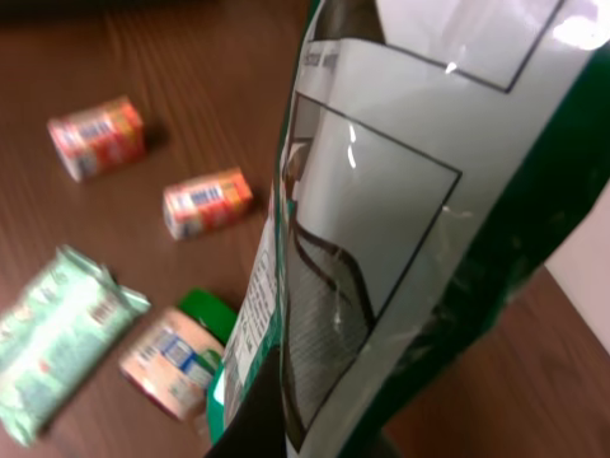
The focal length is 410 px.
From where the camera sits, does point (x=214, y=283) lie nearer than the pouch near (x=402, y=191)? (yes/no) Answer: no
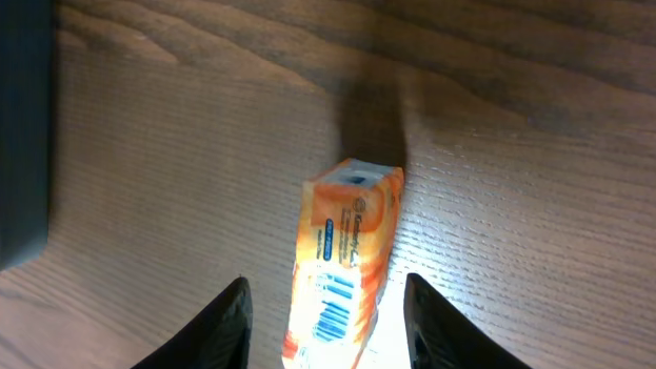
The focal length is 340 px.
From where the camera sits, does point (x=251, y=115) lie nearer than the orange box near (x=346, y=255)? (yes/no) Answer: no
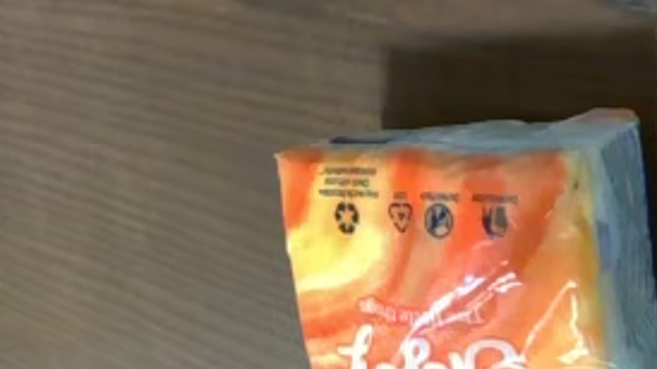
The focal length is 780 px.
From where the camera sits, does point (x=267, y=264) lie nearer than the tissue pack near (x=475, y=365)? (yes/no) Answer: no
